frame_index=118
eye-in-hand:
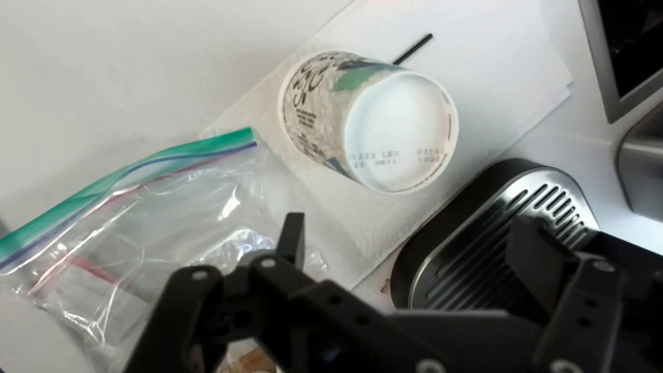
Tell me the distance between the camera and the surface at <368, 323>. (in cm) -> roughly 8 cm
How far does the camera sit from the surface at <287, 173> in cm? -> roughly 30 cm
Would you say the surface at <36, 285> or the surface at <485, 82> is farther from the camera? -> the surface at <485, 82>
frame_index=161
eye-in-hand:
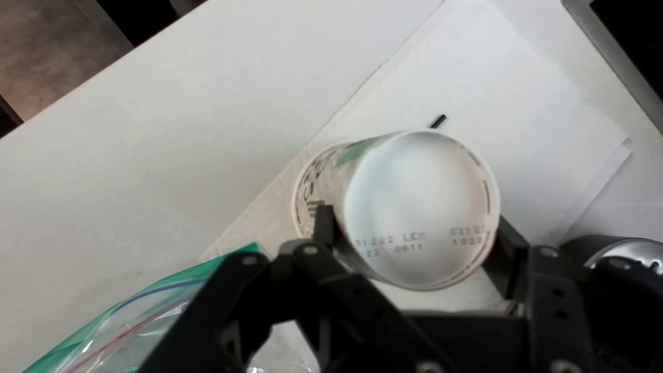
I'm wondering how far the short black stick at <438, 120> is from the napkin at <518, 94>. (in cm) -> roughly 7 cm
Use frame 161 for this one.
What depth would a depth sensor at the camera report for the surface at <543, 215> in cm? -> roughly 29 cm
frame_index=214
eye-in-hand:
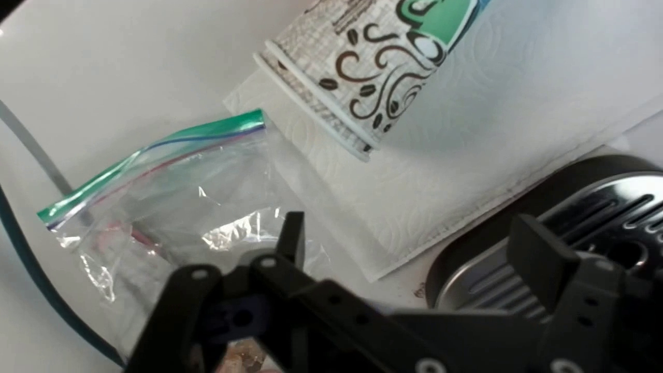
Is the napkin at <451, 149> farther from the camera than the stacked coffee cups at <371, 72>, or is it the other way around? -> the napkin
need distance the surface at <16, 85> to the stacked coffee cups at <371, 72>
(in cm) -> roughly 27 cm
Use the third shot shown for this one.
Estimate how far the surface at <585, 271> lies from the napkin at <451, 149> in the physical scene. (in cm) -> roughly 17 cm
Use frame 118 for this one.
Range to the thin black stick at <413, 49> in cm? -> roughly 30 cm
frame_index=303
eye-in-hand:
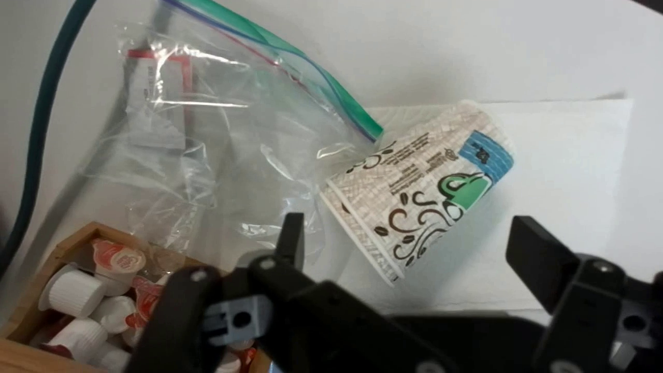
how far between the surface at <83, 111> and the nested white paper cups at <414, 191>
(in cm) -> roughly 25 cm
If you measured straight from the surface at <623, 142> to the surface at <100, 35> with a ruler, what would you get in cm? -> roughly 41 cm
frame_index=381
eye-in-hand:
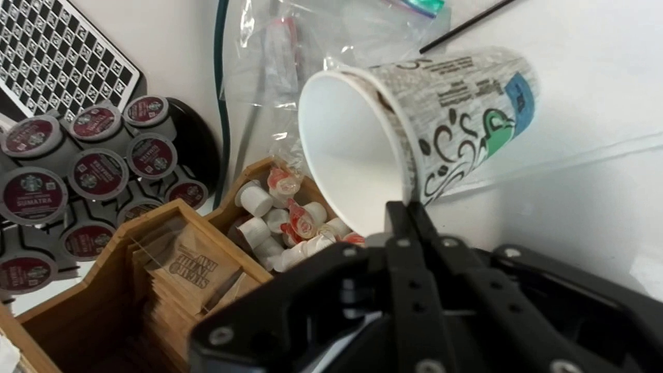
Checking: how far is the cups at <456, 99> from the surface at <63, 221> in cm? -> roughly 37 cm
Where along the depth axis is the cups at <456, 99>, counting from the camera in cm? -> roughly 17 cm
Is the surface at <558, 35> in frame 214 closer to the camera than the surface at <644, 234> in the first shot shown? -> yes
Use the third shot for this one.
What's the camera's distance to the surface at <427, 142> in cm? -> roughly 27 cm
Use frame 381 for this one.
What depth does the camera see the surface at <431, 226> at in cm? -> roughly 14 cm
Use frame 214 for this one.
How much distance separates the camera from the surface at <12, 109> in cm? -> roughly 28 cm
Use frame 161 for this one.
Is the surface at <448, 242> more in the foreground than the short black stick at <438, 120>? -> yes
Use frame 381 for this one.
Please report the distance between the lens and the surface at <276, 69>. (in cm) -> roughly 39 cm
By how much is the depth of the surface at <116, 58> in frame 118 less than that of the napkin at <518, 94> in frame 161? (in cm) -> 5 cm
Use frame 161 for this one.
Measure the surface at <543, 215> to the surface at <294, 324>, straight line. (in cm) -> roughly 20 cm
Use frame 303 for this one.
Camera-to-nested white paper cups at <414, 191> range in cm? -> roughly 23 cm
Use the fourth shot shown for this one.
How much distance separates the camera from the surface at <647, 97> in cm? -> roughly 30 cm
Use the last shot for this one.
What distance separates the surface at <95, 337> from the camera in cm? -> roughly 33 cm
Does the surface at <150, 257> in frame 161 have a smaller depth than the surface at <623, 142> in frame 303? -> yes
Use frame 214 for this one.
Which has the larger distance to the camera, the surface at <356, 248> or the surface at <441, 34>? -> the surface at <356, 248>
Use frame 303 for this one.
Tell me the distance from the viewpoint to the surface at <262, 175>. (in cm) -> roughly 30 cm
